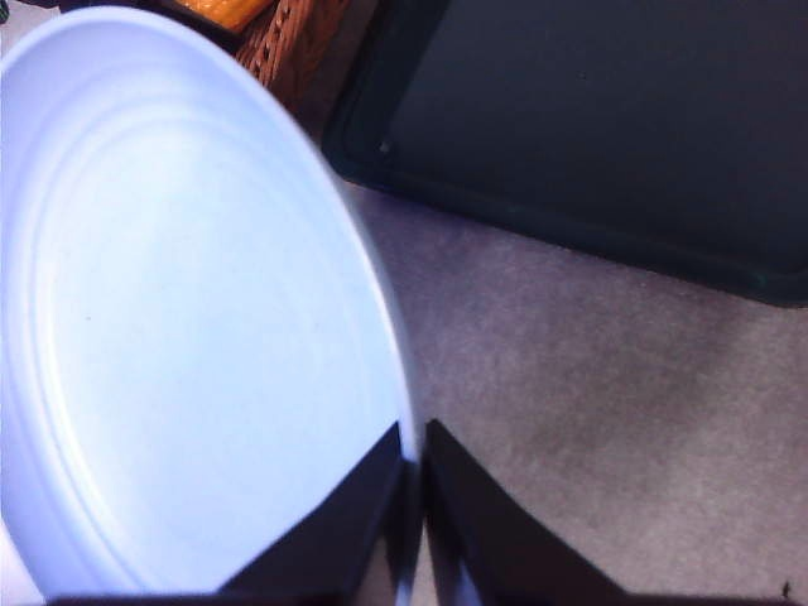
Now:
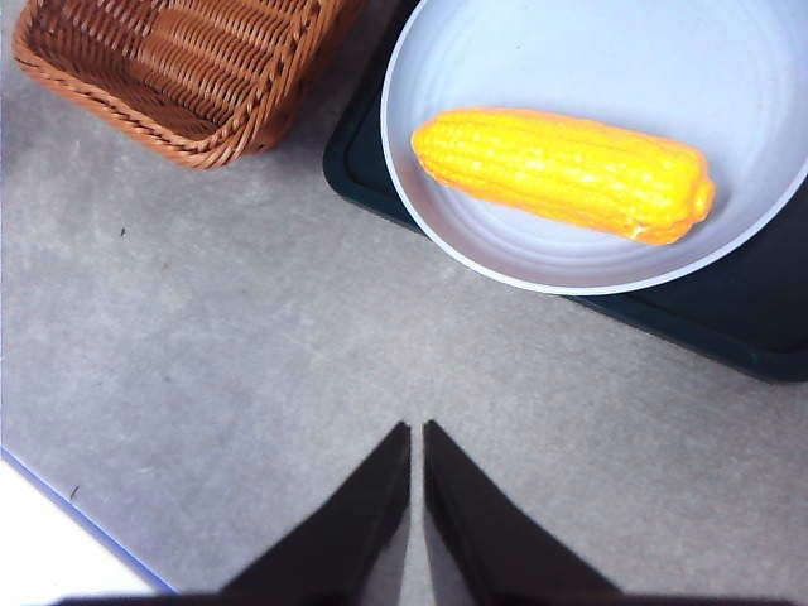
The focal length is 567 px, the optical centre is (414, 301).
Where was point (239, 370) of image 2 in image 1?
hidden
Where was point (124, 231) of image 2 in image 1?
hidden
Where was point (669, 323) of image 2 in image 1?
[669, 257]
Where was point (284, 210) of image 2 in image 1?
hidden
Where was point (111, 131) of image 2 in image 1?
hidden
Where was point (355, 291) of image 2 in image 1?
hidden
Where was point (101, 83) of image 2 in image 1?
hidden
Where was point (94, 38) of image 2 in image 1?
hidden
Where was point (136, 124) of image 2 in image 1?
hidden
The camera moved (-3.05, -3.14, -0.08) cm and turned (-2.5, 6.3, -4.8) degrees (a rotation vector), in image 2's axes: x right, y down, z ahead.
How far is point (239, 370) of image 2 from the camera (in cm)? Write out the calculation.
Match in image 1: hidden, so can't triangulate
Depth by eye ≈ 31.5 cm
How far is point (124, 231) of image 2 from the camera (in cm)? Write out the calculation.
Match in image 1: hidden, so can't triangulate
Depth by eye ≈ 36.0 cm
